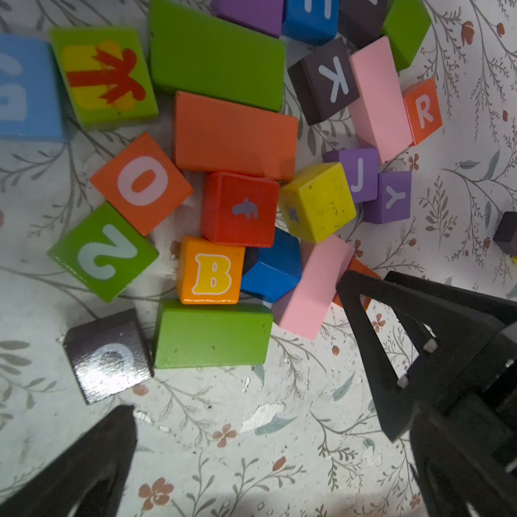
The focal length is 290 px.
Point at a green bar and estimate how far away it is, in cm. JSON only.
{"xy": [212, 58], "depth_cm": 12.4}
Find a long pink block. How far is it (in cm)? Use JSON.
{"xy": [301, 309], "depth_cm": 17.1}
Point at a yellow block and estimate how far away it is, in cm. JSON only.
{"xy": [315, 200], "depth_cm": 14.3}
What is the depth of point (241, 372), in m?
0.18
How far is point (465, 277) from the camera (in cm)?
26.9
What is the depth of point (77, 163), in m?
0.12
